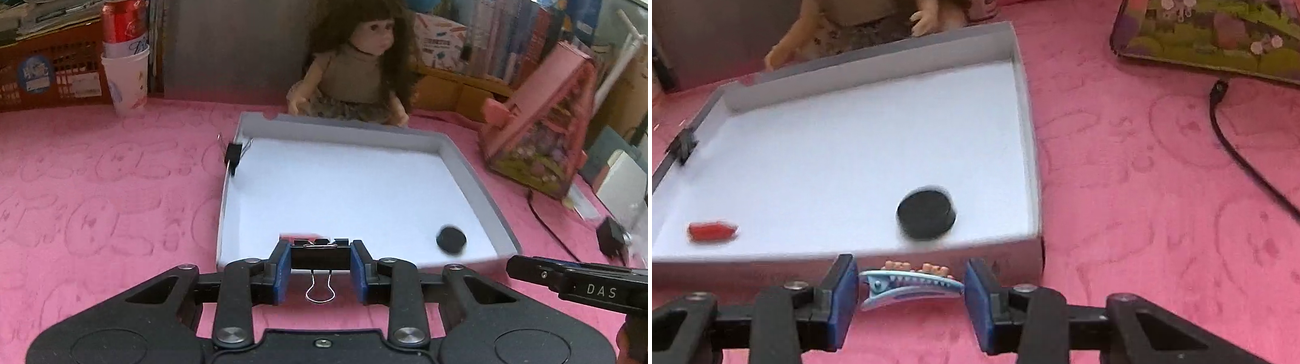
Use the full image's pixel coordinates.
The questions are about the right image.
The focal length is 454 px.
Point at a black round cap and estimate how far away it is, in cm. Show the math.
Pixel: (926, 213)
Edge pixels: (897, 220), (955, 208)
Size in pixels = sqrt((955 - 897)^2 + (220 - 208)^2) = 59 px
True size: about 3.4 cm
Distance = focal length * true size / size in pixels = 454 * 3.4 / 59 = 26.2 cm
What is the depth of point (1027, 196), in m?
0.260
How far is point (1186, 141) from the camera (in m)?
0.254
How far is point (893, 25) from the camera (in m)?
0.434
